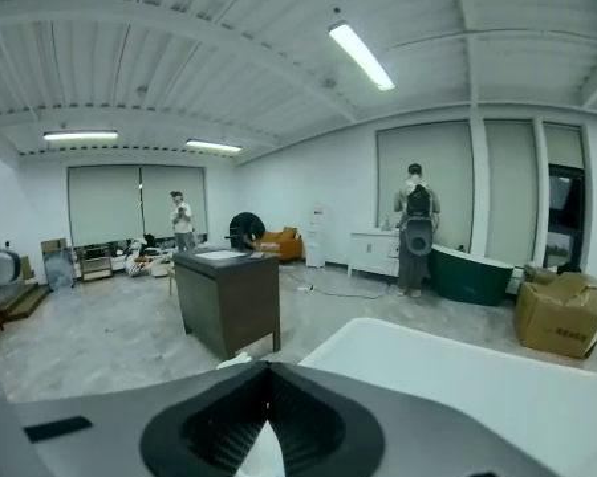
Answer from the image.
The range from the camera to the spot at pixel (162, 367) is 1.05 metres.
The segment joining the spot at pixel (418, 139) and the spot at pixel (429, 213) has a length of 1.59 metres.
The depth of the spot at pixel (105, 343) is 1.15 metres.
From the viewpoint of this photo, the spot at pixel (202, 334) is 1.25 metres away.
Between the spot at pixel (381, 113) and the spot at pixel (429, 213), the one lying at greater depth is the spot at pixel (381, 113).
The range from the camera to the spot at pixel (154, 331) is 1.47 metres.
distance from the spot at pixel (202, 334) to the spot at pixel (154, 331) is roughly 0.71 metres
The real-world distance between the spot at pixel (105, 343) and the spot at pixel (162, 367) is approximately 0.76 metres.
